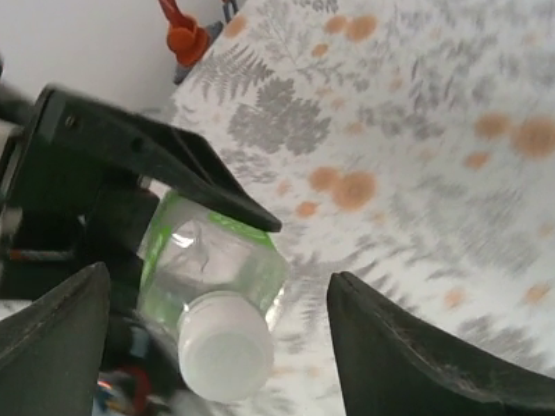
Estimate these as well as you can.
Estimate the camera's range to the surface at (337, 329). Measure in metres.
0.14 metres.
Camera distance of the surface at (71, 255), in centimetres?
28 centimetres.
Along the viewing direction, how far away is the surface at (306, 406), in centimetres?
50 centimetres.
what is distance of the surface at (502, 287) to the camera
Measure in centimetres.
47 centimetres.
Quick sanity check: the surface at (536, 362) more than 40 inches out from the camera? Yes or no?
No.
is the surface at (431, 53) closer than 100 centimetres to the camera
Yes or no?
Yes.
